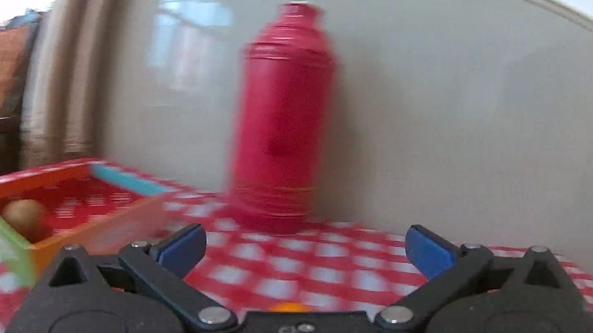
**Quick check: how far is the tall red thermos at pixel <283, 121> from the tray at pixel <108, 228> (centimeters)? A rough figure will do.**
Roughly 26 cm in a straight line.

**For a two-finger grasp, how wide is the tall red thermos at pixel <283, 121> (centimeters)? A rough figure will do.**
It's about 13 cm across.

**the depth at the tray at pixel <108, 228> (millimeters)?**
The depth is 269 mm.

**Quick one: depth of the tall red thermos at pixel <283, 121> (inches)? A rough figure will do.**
It's about 17 in away.

